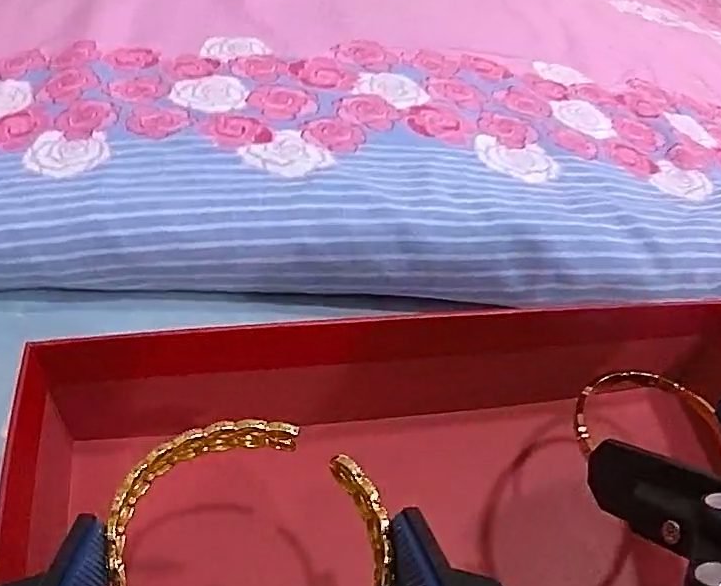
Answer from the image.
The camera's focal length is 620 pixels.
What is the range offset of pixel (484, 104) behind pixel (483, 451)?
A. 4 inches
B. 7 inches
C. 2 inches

A

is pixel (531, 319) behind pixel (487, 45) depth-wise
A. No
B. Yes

A

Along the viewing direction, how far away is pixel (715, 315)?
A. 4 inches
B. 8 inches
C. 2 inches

B

